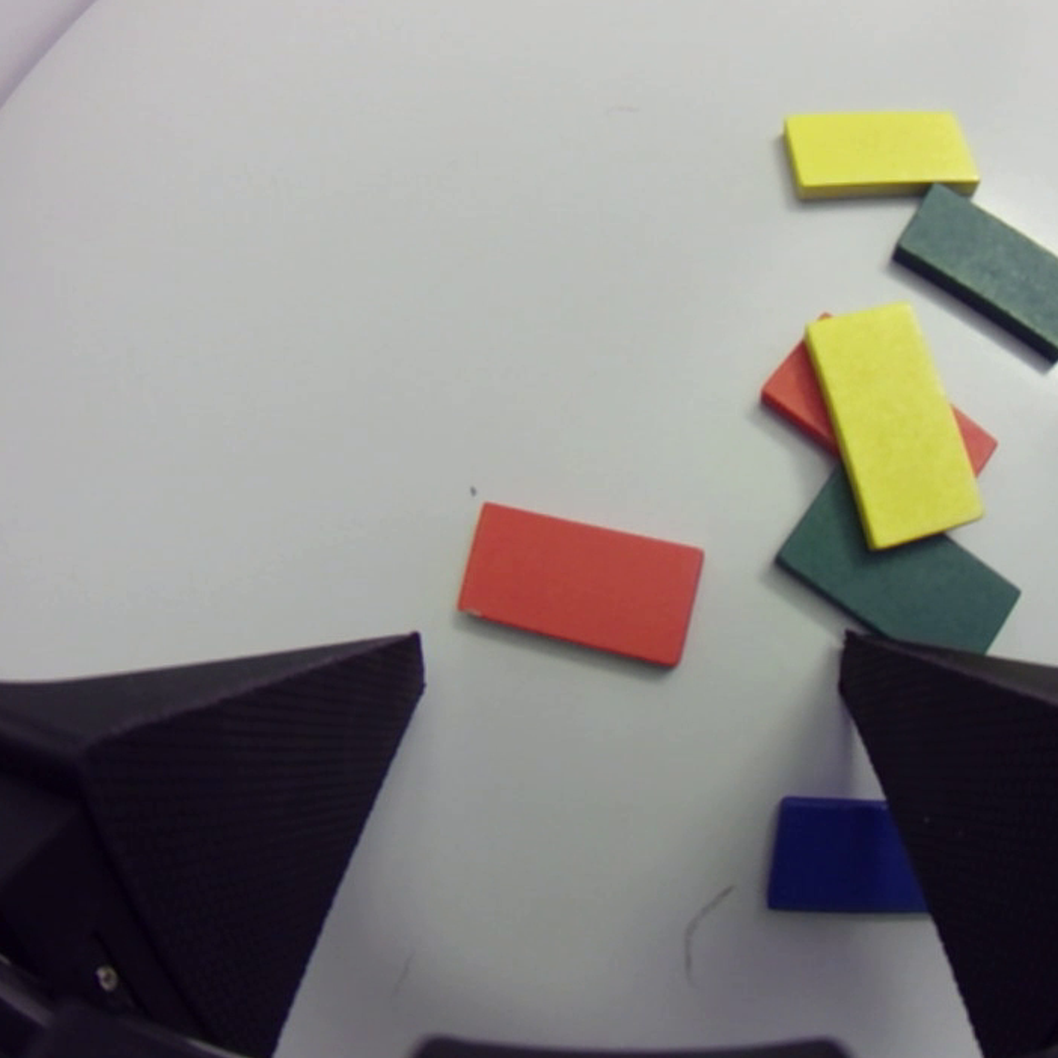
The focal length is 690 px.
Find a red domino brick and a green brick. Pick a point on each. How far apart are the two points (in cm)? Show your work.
Red domino brick: at (579, 582), depth ≈ 12.0 cm
Green brick: at (962, 247), depth ≈ 12.3 cm
Offset in the image plane ≈ 10.1 cm
Depth offset = 12.3 − 12.0 = 0.3 cm
Straight-line distance = √(offset in the image plane² + depth offset²) = √(10.1² + 0.3²) = 10.1 cm
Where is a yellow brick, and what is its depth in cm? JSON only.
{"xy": [902, 446], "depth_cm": 11.0}
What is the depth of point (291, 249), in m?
0.16
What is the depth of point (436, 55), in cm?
16.6
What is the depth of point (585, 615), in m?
0.12
